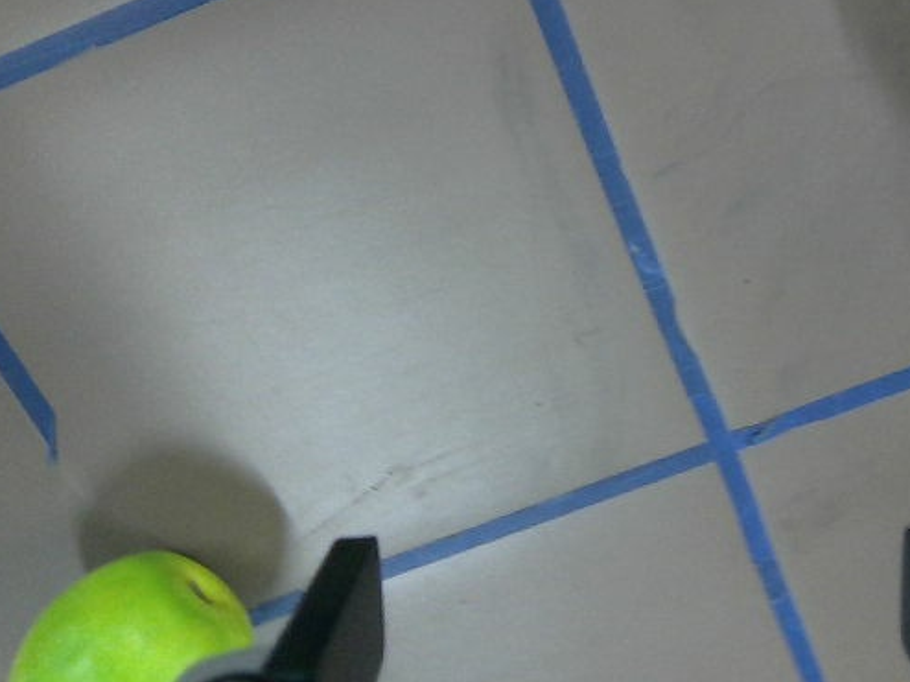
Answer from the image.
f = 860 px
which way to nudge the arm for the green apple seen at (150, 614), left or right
left
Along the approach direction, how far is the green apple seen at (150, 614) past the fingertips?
0.138 m
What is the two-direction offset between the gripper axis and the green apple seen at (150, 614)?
left: 0.165 m and down: 0.093 m
